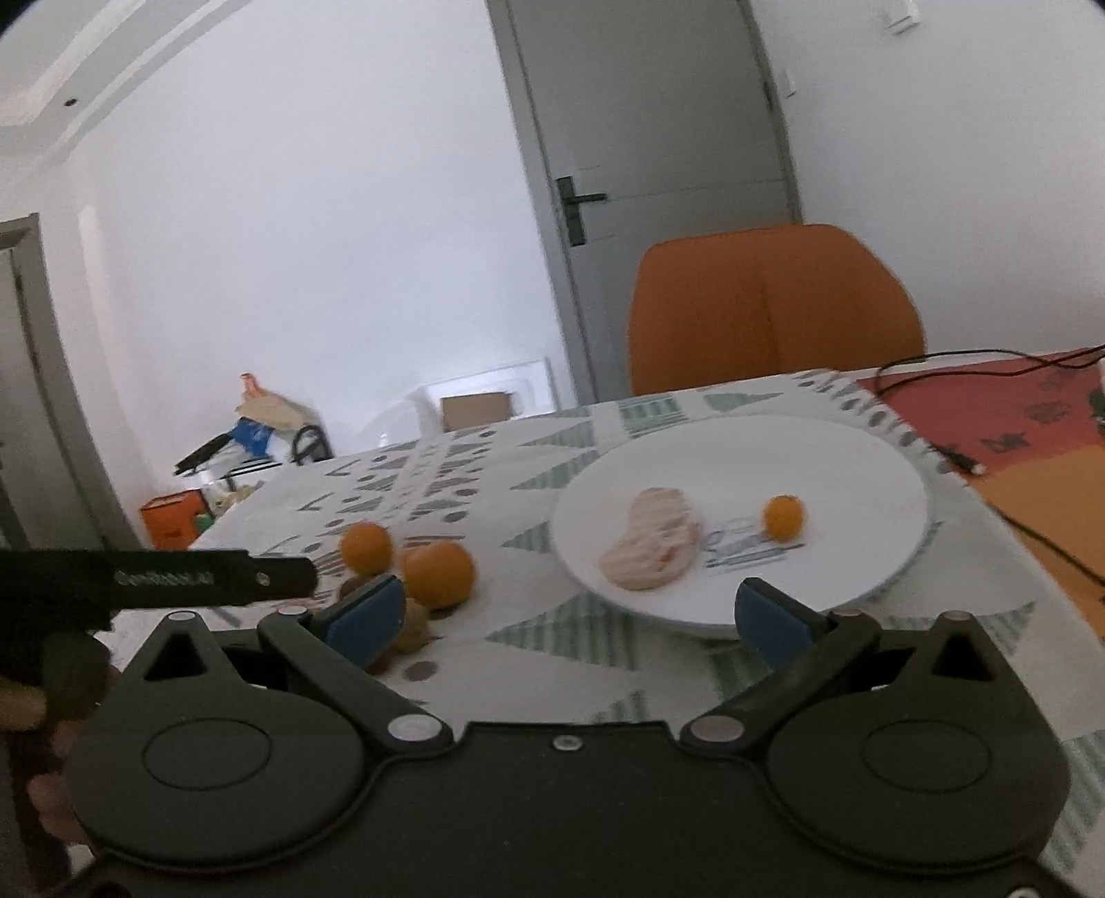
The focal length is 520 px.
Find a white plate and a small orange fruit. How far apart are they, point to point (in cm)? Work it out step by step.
White plate: at (865, 497), depth ≈ 25.0 cm
Small orange fruit: at (439, 572), depth ≈ 26.6 cm
Offset across the image ≈ 23.6 cm
Depth offset = 26.6 − 25.0 = 1.6 cm
Total distance = √(offset across the image² + depth offset²) = √(23.6² + 1.6²) = 23.7 cm
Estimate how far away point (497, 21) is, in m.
1.232
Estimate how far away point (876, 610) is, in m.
0.199
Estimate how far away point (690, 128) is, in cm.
137.1
